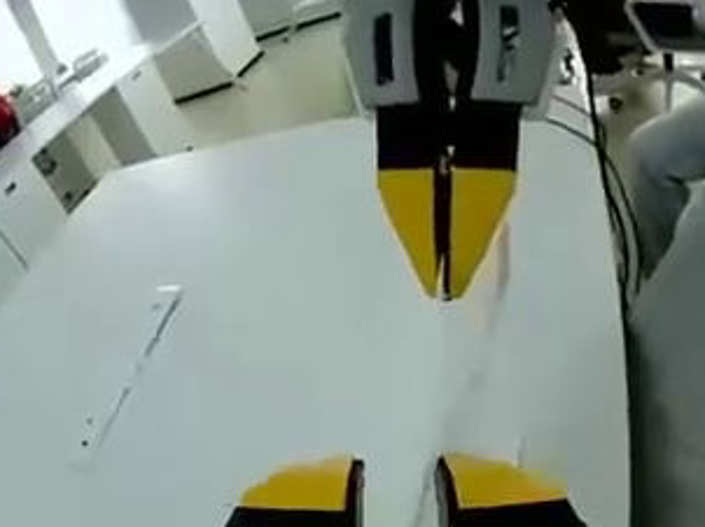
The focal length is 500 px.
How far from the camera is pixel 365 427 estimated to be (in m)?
0.435

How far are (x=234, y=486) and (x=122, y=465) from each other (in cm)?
16.4

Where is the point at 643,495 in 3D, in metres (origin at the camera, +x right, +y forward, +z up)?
(0.220, 0.305, -0.187)

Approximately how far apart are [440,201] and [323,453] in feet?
1.112

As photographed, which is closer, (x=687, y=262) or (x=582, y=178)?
(x=687, y=262)

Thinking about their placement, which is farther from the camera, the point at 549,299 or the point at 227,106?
the point at 227,106

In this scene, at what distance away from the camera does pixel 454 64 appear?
6.30 inches

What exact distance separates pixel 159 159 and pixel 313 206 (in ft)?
2.001

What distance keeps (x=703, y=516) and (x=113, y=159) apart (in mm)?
3520

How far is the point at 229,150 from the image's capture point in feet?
3.337

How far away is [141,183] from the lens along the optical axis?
1.083m

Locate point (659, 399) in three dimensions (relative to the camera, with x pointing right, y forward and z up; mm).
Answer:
(242, 330, -115)

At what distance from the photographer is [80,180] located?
318.0 cm

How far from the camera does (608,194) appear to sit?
1.798ft

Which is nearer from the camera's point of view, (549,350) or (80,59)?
(549,350)

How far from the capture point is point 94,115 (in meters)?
2.819

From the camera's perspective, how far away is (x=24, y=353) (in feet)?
2.413

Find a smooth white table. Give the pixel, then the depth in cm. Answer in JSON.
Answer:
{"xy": [218, 367], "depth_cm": 55.8}
